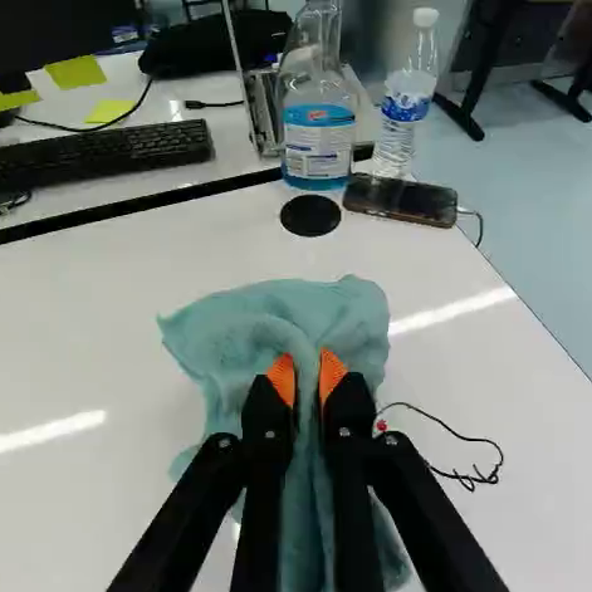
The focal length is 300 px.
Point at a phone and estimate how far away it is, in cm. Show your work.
Location: (402, 202)
Edges: (346, 190), (456, 209)
Size in the image = √((456 - 346)² + (209 - 190)²) = 112 px
Actual size ≈ 16.2 cm
Depth = focal length × actual size / size in the image = 300 × 16.2 / 112 = 43.4 cm
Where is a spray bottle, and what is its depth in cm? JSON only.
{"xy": [318, 141], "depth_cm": 40.6}
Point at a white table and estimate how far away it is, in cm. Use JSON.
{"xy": [30, 332], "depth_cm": 34.2}
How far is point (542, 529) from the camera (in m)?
0.25
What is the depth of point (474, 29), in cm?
176.2
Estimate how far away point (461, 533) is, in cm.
8.9
